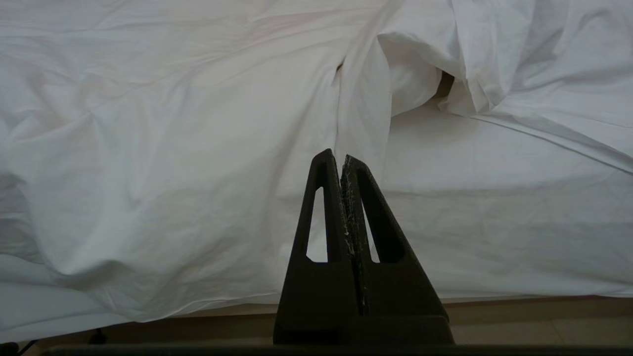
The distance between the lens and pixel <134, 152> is 23 cm.
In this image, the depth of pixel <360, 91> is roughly 26 cm.
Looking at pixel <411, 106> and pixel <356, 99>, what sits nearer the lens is pixel <356, 99>.
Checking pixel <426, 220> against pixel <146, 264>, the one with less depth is pixel <146, 264>.
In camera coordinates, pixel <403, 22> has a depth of 26 cm.
